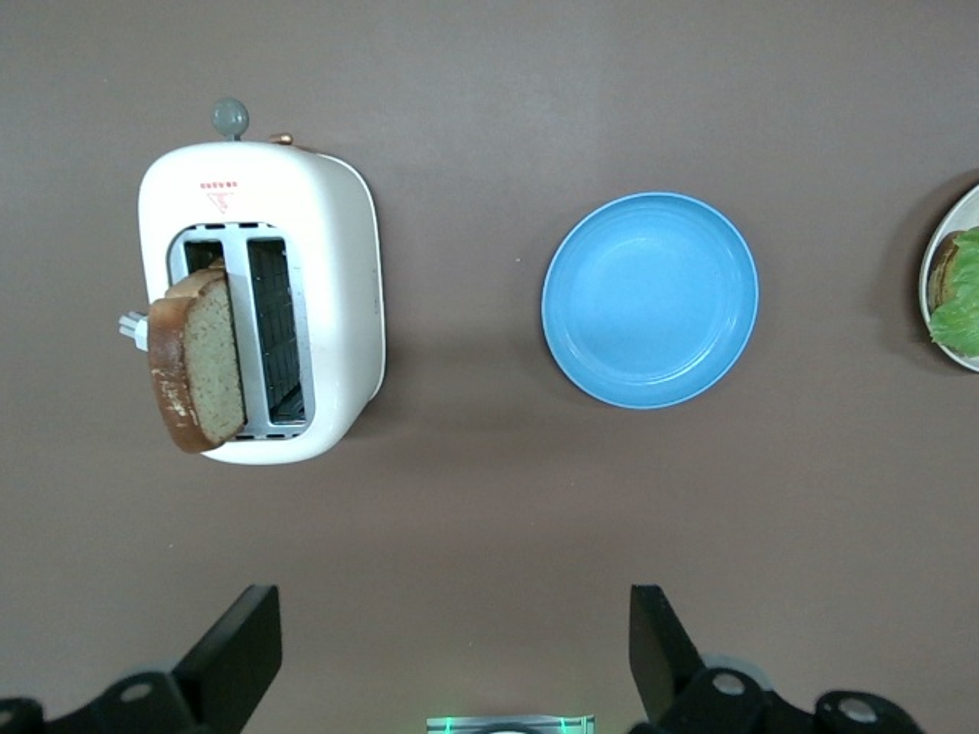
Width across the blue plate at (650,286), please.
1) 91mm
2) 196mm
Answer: 2
